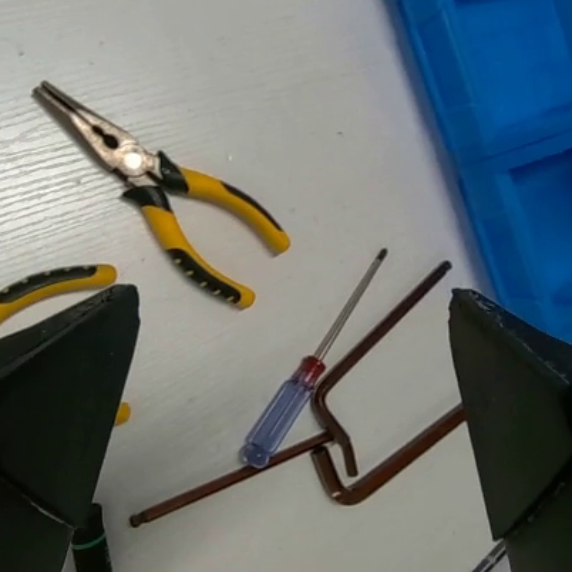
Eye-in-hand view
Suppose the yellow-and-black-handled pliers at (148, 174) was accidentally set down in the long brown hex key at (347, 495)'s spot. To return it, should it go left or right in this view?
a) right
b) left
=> b)
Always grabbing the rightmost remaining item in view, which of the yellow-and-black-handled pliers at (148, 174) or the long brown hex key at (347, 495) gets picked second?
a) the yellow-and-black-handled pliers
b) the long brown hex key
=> a)
